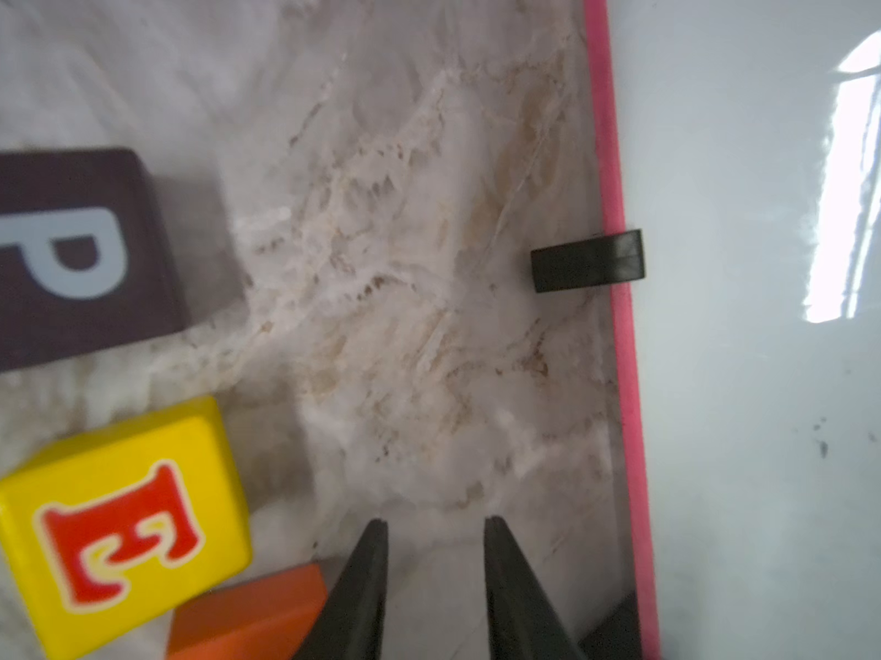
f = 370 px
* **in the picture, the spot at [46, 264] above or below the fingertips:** above
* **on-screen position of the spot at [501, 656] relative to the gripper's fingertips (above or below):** below
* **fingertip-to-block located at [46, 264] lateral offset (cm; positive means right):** -6.3
